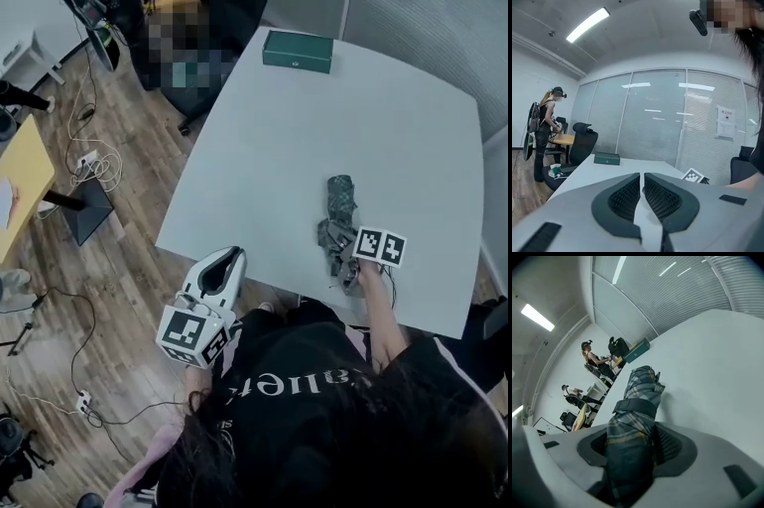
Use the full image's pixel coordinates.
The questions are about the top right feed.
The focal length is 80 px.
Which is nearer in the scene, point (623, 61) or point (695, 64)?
point (695, 64)

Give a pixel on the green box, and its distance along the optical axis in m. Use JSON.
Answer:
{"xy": [606, 157], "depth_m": 0.715}

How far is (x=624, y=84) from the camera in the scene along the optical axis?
1.708m

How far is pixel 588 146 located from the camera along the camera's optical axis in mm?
956

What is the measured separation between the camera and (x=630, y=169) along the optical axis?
0.719 meters

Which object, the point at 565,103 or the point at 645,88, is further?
the point at 565,103

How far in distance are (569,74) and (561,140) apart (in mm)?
2396

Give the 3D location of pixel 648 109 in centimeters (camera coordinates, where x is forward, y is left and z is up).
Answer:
(142.4, -18.5, 28.3)

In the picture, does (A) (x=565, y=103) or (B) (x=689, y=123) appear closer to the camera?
(B) (x=689, y=123)

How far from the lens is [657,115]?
4.440ft

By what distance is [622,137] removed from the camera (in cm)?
153.3

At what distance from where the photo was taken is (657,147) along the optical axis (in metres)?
1.275

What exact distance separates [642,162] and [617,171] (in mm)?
414

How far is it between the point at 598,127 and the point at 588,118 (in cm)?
47.9

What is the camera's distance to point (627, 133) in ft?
4.944

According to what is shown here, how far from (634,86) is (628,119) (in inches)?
26.55

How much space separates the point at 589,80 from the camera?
224.7 centimetres

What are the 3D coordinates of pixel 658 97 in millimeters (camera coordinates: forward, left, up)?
(1390, -345, 486)
